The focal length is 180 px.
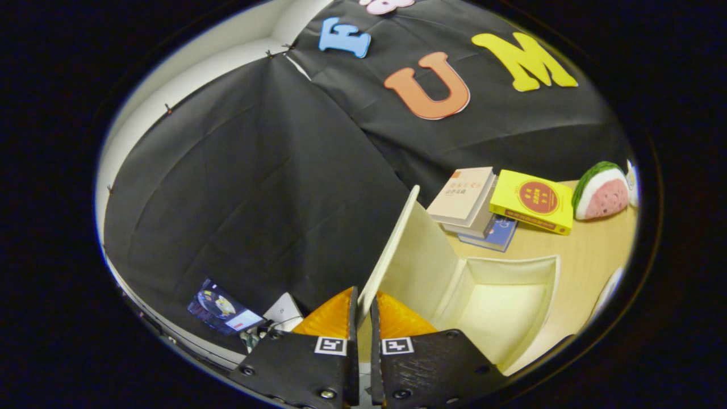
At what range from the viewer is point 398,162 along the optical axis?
3.017ft

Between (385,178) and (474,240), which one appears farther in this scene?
(385,178)

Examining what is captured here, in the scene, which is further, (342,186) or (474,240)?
(342,186)

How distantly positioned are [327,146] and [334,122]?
5.80 inches

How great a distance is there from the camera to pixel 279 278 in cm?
73.6

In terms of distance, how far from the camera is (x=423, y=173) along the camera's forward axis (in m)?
0.888

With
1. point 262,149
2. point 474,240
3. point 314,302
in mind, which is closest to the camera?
point 474,240

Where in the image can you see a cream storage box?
(514, 267)

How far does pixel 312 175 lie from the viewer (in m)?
0.772

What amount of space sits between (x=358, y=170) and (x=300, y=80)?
662 millimetres

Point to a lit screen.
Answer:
[224,311]

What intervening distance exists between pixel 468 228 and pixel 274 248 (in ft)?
2.529

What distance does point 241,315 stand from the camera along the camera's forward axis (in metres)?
0.495

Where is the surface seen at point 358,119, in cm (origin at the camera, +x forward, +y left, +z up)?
(84.8, 5.6, 52.6)

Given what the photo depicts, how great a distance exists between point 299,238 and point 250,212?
0.258m

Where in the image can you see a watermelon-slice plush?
[603, 192]

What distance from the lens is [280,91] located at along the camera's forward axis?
25.21 inches

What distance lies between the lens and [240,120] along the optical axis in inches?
22.69

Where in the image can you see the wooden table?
(590, 250)

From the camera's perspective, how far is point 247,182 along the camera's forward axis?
0.645 meters

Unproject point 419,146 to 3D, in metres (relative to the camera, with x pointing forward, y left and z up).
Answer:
(0.775, -0.232, 0.324)
